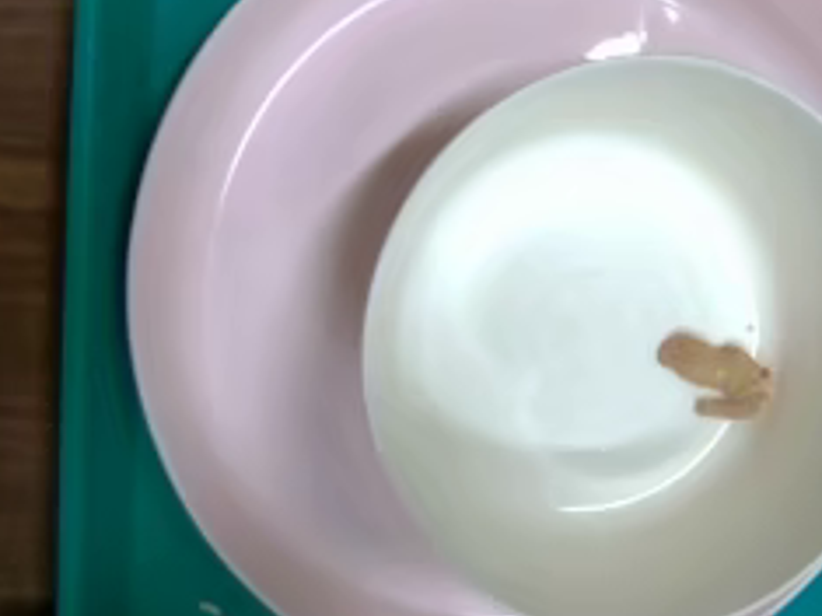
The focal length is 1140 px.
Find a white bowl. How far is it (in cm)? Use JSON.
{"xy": [645, 204], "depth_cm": 26.7}
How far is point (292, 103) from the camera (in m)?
0.24
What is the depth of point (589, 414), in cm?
27.6
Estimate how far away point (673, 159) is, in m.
0.26
